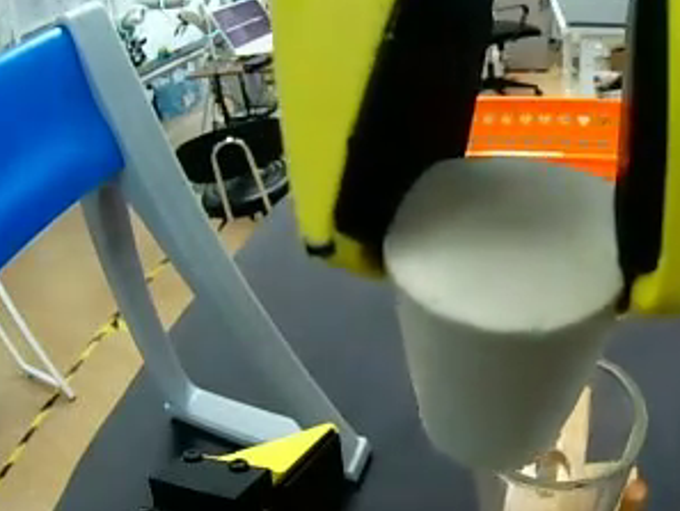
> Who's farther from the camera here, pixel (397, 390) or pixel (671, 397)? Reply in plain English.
That's pixel (397, 390).
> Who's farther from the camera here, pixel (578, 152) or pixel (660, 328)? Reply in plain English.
That's pixel (578, 152).
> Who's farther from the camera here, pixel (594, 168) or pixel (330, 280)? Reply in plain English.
That's pixel (330, 280).
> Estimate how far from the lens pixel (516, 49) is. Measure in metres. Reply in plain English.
I'd say 3.450 m.
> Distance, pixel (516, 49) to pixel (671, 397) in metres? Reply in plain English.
It comes to 3.822 m.
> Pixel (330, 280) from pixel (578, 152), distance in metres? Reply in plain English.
It's about 0.293 m.
